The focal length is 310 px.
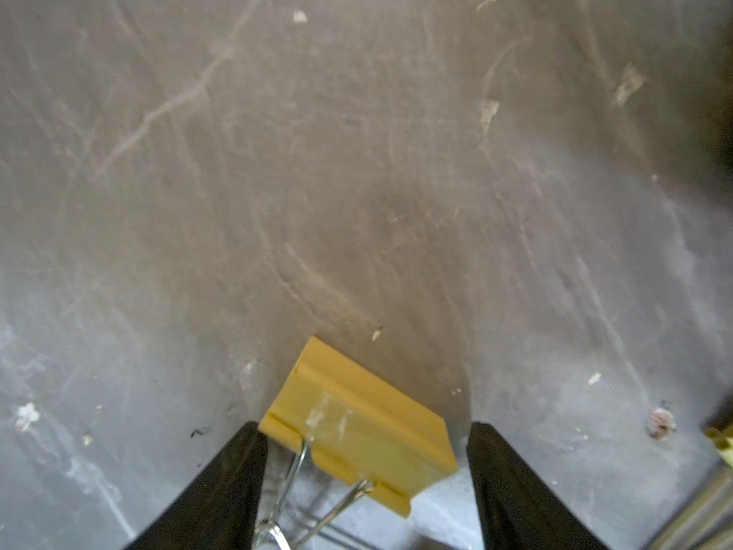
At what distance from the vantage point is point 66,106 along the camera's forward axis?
0.288ft

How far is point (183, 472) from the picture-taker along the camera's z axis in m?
0.104

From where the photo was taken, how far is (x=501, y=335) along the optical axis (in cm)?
10.2

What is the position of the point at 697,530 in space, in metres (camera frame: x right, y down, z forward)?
(0.118, 0.086, 0.114)

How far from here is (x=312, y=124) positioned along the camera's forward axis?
9.1 cm

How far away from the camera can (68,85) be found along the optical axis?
0.087 metres

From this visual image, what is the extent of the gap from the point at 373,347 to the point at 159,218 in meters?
0.077

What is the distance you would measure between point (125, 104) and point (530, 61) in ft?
0.398

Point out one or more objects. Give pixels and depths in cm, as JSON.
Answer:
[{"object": "yellow binder clip", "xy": [356, 422], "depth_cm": 8.7}]

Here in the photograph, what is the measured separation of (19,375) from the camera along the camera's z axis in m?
0.098

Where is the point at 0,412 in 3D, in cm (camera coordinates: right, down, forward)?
(-12.0, 4.2, 9.9)

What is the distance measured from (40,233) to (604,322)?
0.594 ft

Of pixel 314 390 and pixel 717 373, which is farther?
pixel 717 373

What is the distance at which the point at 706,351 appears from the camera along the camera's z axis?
10.5 cm

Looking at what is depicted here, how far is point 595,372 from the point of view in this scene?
10.5 centimetres

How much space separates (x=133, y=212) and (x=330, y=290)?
0.064m
